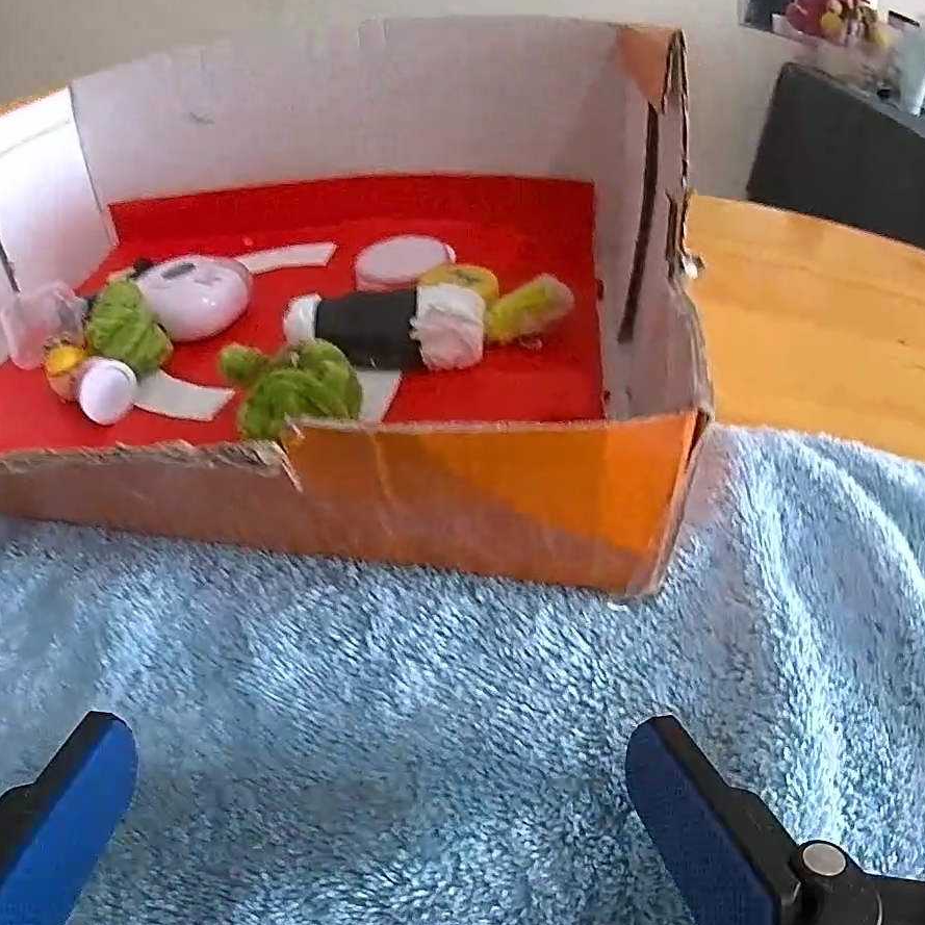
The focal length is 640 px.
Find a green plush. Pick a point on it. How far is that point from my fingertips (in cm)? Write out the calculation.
Where the fingertips would meet: at (382, 720), depth: about 12.9 cm
Green plush: at (304, 379), depth: about 15.7 cm
Forward = object depth - fingertip depth = 15.7 - 12.9 = 2.8 cm
Right of the fingertips: about -1.9 cm
Down from the fingertips: about -7.8 cm
Total distance = sqrt(forward^2 + right^2 + down^2) = sqrt(2.8^2 + (-1.9)^2 + (-7.8)^2) = 8.5 cm
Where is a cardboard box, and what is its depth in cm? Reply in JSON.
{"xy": [384, 97], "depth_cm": 23.8}
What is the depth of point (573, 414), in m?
0.178
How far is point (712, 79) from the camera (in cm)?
83.9
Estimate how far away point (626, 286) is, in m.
0.202
